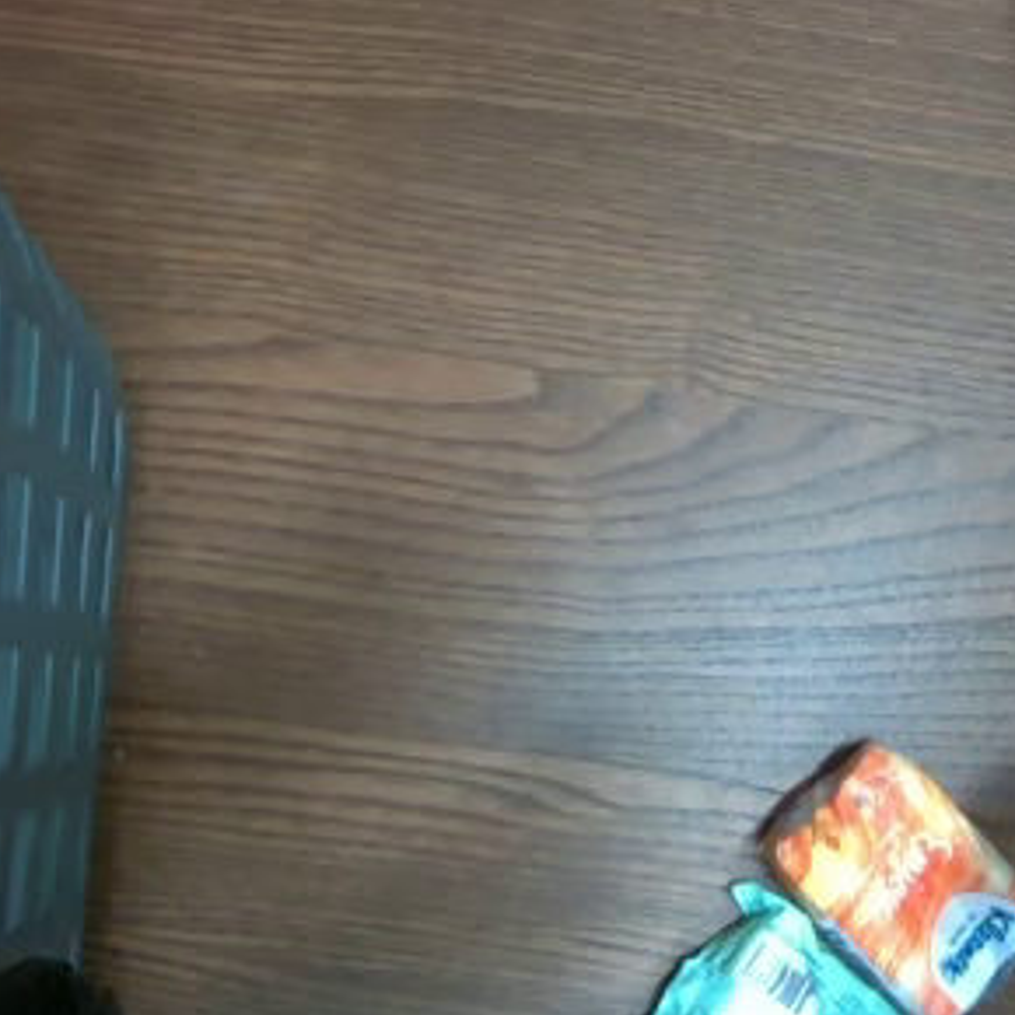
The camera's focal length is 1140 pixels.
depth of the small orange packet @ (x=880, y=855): 33.9 cm
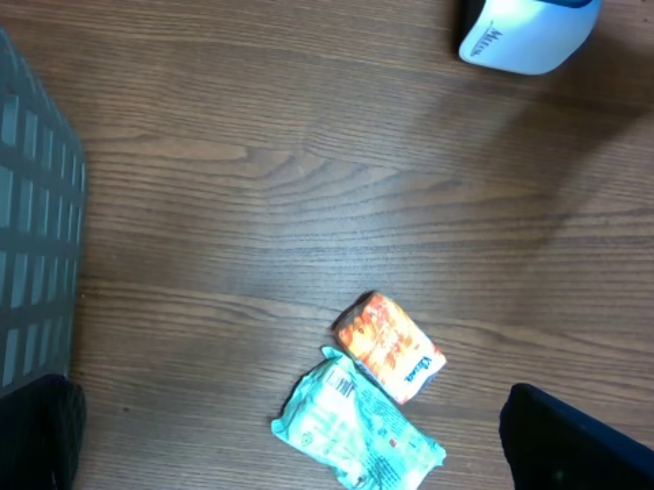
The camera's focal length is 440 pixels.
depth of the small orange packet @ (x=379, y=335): 33.8 cm
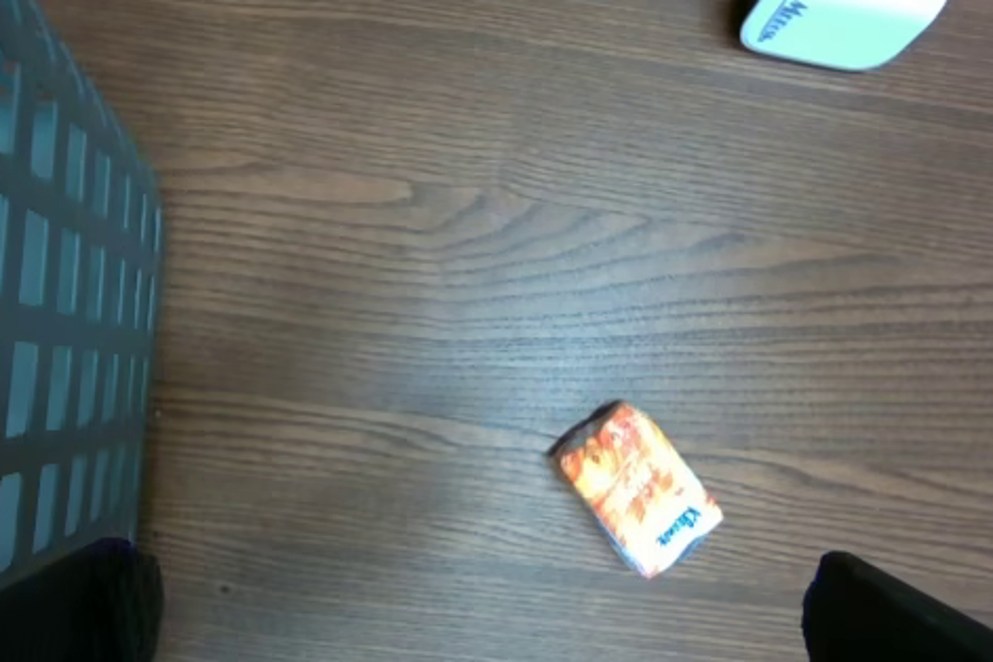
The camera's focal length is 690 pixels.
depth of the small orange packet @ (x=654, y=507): 33.8 cm
